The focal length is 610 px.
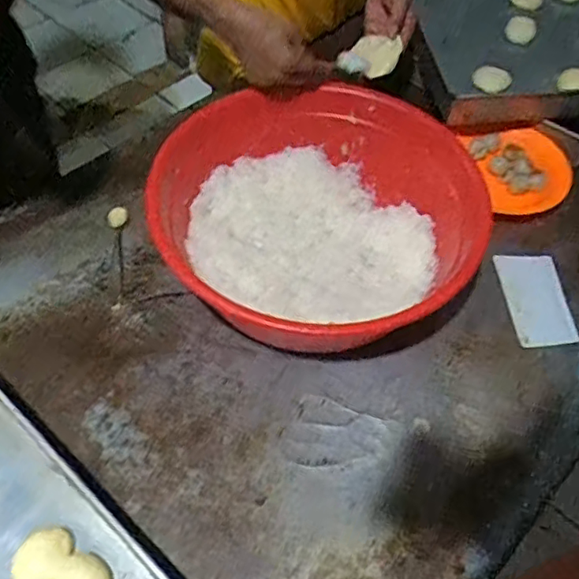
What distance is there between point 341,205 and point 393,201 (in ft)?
0.259

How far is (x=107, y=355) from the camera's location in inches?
30.93

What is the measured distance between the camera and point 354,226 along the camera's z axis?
892 millimetres

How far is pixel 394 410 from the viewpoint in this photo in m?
0.749

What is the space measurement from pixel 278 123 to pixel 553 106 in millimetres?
433

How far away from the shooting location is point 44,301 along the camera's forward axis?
0.824 m

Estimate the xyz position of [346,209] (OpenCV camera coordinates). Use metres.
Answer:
(0.087, -0.122, 0.926)

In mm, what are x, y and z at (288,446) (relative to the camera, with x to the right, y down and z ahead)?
(-1, 186, 720)

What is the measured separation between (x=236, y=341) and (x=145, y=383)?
0.418 feet

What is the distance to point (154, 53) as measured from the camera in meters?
2.285

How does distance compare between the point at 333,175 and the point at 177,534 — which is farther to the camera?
the point at 333,175

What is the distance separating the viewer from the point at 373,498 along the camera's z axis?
695mm

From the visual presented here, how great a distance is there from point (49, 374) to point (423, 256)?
52.1 centimetres

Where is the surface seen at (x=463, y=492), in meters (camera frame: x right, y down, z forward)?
(0.204, 0.239, 0.712)

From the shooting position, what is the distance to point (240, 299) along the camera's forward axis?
809 mm

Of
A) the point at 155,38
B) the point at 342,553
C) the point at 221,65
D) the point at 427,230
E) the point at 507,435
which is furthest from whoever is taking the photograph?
the point at 155,38

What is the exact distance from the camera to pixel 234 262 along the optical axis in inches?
32.46

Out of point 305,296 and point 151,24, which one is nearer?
point 305,296

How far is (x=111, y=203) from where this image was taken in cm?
94.2

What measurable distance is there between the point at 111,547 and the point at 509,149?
32.08 inches

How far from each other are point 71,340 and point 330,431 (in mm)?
355

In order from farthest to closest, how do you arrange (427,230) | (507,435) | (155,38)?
1. (155,38)
2. (427,230)
3. (507,435)

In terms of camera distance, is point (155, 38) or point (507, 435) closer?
point (507, 435)
